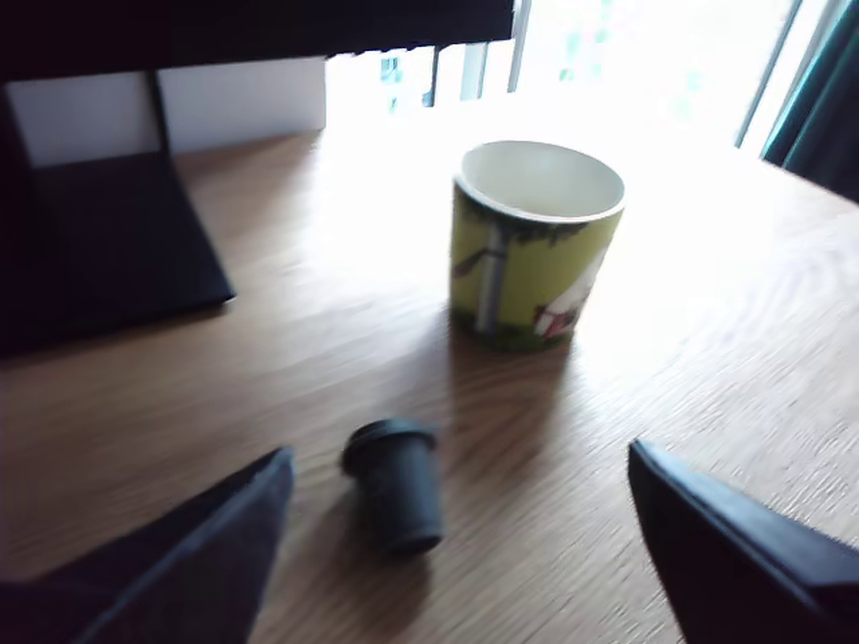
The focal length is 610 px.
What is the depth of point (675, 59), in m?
1.653
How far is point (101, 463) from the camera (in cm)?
23.8
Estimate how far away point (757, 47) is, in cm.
150.1
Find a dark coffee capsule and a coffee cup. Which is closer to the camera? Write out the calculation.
Dark coffee capsule: at (397, 485), depth: about 21.4 cm
Coffee cup: at (536, 243), depth: about 26.1 cm
Comparison: 21.4 < 26.1
Closer: dark coffee capsule
